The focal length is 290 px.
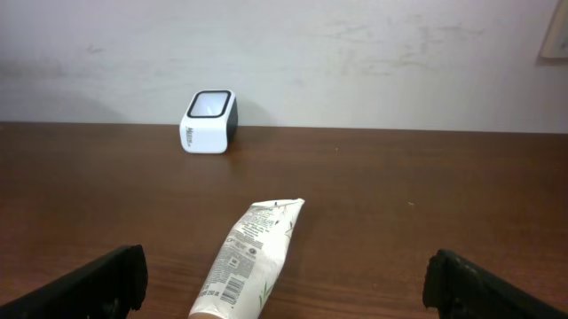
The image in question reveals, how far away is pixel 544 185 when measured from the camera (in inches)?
16.16

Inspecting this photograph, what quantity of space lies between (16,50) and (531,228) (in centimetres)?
103.1

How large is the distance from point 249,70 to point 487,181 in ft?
1.522

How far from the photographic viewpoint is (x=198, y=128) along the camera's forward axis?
522 millimetres

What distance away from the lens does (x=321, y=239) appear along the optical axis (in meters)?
0.340

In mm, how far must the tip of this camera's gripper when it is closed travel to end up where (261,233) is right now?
223

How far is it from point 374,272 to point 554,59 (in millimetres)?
506

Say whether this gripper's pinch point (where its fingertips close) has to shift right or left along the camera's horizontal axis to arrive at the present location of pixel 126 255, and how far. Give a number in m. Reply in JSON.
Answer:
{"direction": "left", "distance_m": 0.047}

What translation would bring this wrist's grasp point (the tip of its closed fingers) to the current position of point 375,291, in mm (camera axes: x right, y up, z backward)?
(91, -93, -181)

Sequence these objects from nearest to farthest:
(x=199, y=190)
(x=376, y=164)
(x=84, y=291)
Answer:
(x=84, y=291), (x=199, y=190), (x=376, y=164)

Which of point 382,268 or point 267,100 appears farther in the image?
point 267,100

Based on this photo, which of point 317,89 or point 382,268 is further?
point 317,89

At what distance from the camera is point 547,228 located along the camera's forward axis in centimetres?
33.7

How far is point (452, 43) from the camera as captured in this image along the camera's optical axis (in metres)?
0.505

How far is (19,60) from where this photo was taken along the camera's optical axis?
68.2 centimetres

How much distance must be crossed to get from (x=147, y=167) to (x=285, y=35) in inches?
13.94

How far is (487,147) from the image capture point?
515 millimetres

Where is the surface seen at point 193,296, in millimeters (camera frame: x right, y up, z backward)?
(-86, -136, -281)

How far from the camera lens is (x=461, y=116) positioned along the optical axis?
0.565 metres

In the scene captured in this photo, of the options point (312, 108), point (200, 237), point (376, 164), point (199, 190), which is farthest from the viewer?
point (312, 108)

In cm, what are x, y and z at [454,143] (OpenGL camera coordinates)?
(32.6, 2.9, -53.8)

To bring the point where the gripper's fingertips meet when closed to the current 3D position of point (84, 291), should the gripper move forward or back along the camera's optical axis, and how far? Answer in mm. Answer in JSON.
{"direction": "back", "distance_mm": 25}

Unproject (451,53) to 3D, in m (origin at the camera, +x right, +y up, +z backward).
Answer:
(0.305, 0.189, -0.513)

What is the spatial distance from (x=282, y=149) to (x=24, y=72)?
67.3 cm

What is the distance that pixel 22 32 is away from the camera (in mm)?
645

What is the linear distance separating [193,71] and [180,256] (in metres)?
0.424

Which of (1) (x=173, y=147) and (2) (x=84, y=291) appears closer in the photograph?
(2) (x=84, y=291)
